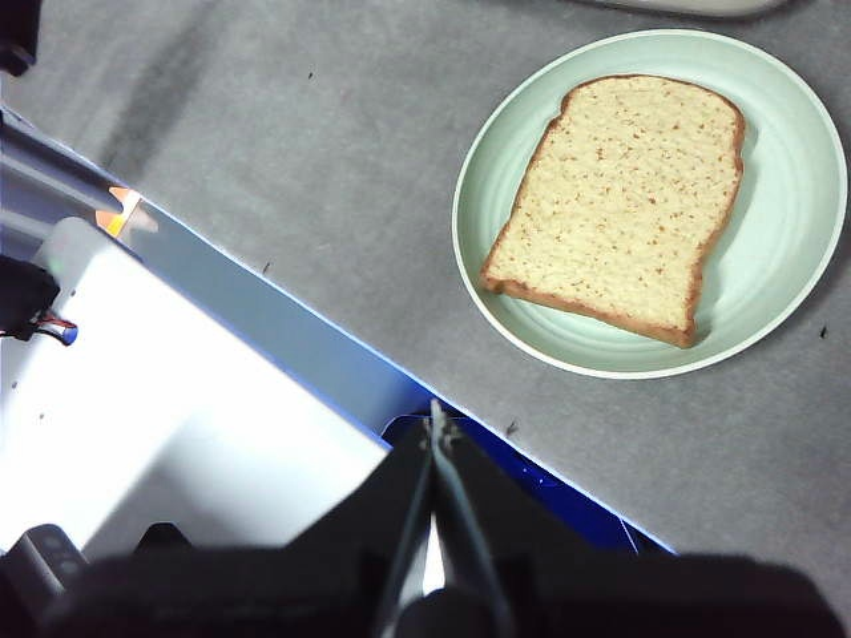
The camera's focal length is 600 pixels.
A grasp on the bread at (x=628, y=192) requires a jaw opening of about 11 centimetres.
